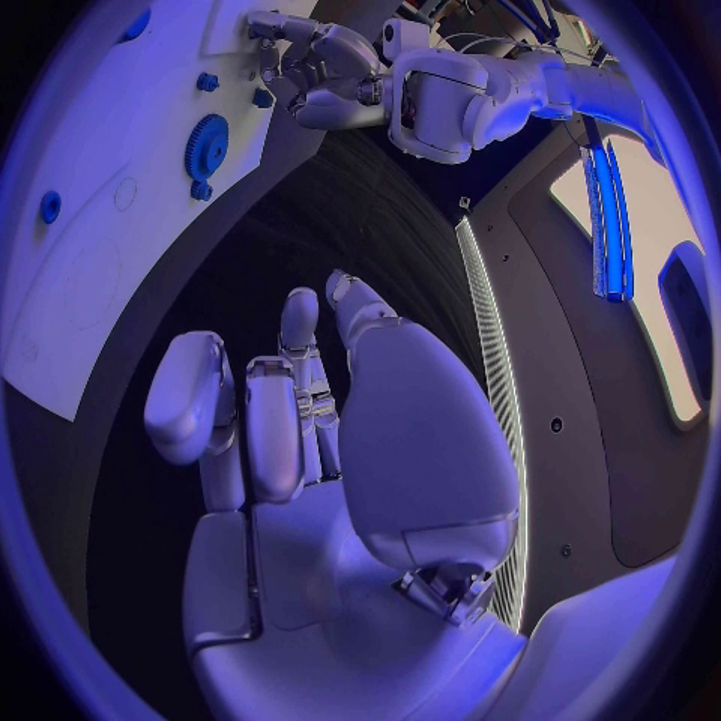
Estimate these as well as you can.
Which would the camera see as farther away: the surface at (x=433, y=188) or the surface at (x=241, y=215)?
The surface at (x=433, y=188) is further.

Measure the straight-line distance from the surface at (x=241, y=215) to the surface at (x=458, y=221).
My estimate is 305 centimetres.

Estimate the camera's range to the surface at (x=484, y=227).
Roughly 204 centimetres.

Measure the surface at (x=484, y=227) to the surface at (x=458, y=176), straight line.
Close to 72 centimetres.

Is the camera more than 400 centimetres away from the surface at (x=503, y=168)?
No.

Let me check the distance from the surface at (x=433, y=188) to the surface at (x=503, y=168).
It's about 107 centimetres.

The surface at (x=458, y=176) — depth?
213 centimetres, roughly.

